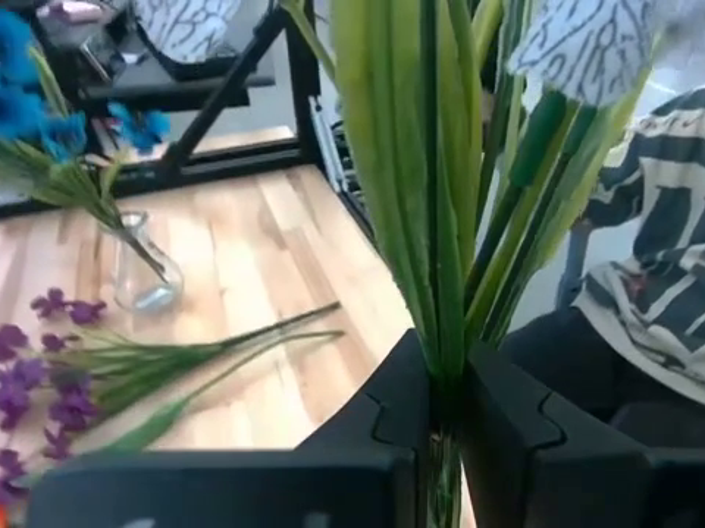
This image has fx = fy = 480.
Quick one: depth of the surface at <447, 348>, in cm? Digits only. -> 9.0
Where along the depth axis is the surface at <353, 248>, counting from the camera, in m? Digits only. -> 0.626
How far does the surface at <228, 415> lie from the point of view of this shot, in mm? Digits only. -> 426
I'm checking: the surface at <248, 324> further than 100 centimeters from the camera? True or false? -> false
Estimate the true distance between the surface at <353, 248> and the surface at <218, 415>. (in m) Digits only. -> 0.278
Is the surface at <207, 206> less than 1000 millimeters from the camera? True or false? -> true
